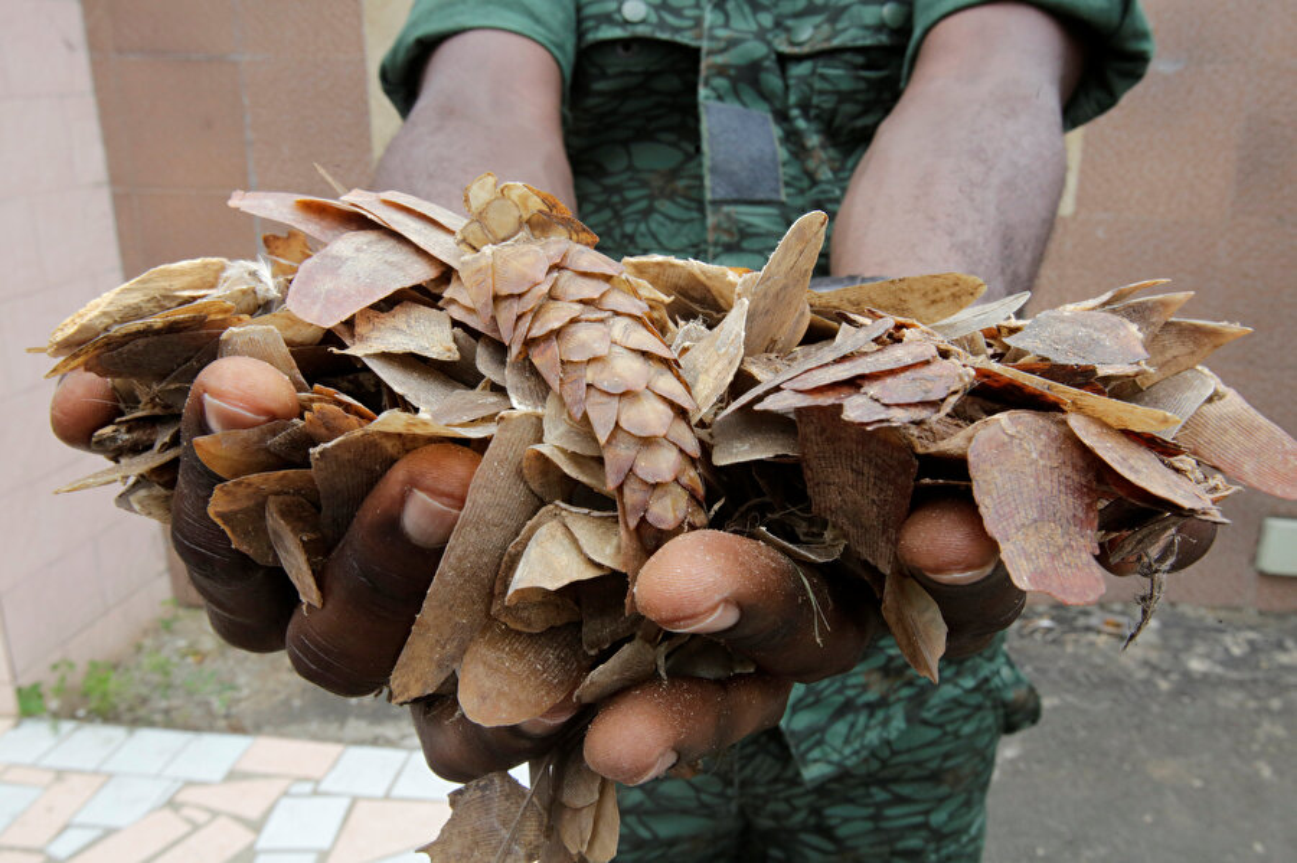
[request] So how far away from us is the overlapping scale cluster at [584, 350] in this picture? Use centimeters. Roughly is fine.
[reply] Roughly 37cm from the viewpoint.
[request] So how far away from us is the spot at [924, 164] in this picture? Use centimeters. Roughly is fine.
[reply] Roughly 52cm from the viewpoint.
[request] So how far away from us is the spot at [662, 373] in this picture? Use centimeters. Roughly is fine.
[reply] Roughly 37cm from the viewpoint.
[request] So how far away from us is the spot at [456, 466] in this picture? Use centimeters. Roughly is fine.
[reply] Roughly 36cm from the viewpoint.
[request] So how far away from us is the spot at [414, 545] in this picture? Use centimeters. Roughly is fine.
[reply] Roughly 37cm from the viewpoint.
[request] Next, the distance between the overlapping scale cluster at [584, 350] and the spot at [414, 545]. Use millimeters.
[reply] 65mm
